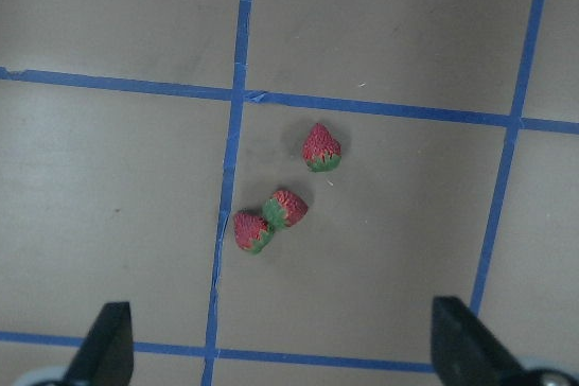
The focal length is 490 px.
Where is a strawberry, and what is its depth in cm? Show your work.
Position in the image: (320, 152)
Edges: (307, 136), (334, 167)
Size in the image = √((334 − 307)² + (167 − 136)²) = 41 px
Physical size ≈ 3.3 cm
Distance from the camera = focal length × physical size / size in the image = 490 × 3.3 / 41 = 39.4 cm
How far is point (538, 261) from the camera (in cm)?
44.5
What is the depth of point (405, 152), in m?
0.422
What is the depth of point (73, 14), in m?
0.392
